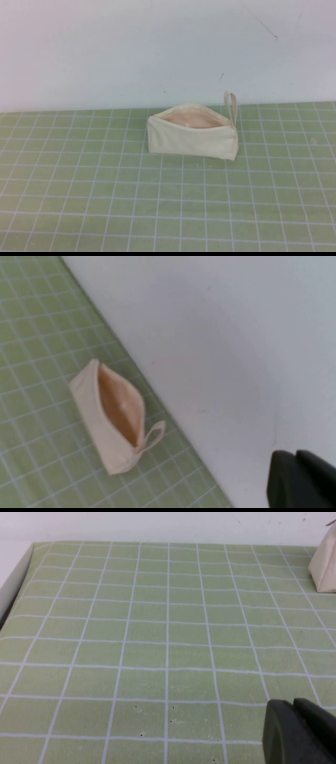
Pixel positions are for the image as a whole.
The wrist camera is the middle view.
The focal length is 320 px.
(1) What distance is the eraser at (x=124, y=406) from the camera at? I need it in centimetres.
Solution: ~56.9 centimetres.
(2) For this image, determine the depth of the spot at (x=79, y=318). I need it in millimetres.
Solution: ~704 millimetres.
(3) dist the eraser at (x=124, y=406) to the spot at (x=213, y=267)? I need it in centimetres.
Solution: ~27.3 centimetres.
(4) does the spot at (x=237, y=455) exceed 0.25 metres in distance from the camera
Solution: Yes.
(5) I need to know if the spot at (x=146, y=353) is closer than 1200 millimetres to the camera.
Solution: Yes.
